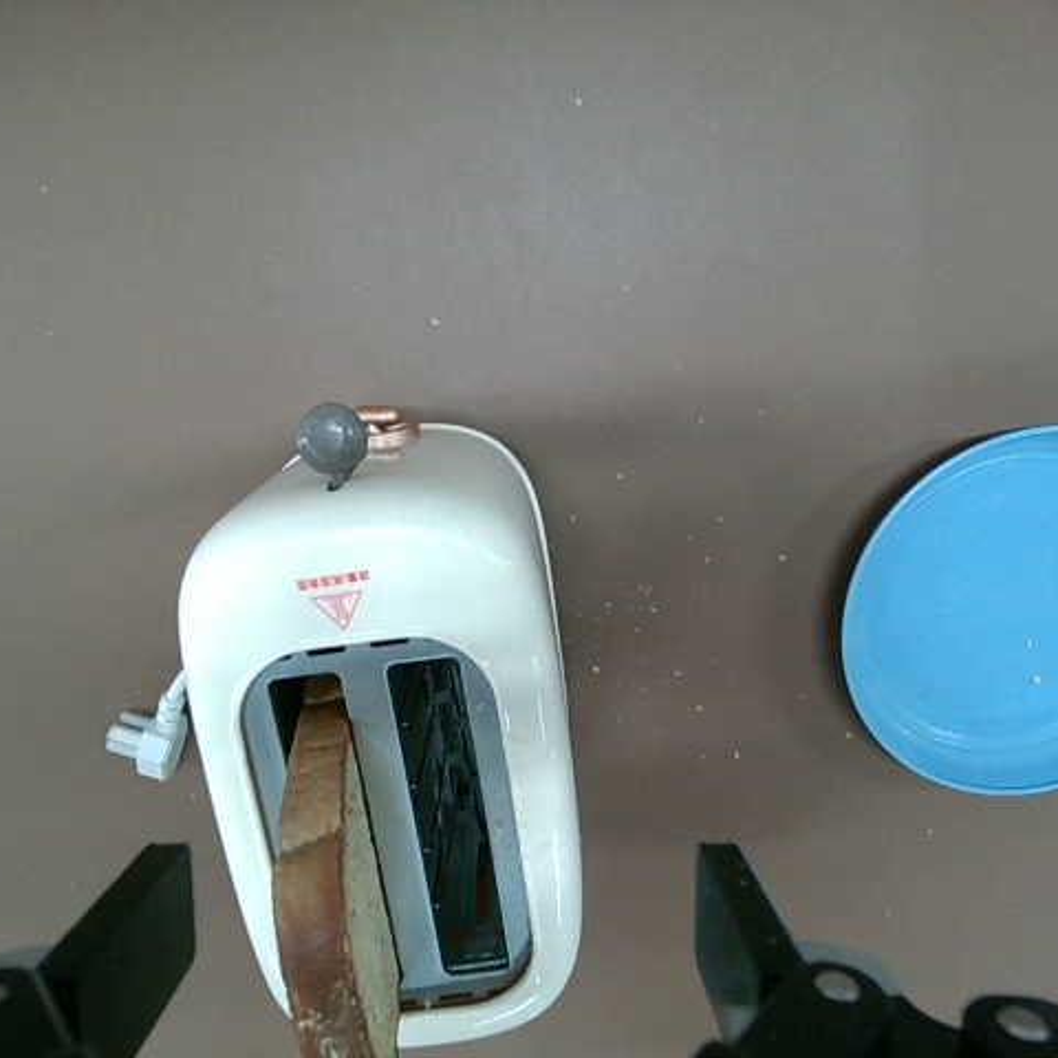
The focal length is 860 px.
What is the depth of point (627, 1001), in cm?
51.8
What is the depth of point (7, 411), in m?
0.428
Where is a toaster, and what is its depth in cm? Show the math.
Position in the image: (389, 571)
Edge pixels: (202, 747), (565, 701)
Apparent size = sqrt((565 - 202)^2 + (747 - 701)^2) = 366 px
Real size ≈ 12.8 cm
Depth = focal length * real size / apparent size = 860 * 12.8 / 366 = 30.1 cm
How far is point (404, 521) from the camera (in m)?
0.278
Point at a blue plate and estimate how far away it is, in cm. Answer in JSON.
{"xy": [1019, 622], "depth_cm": 45.3}
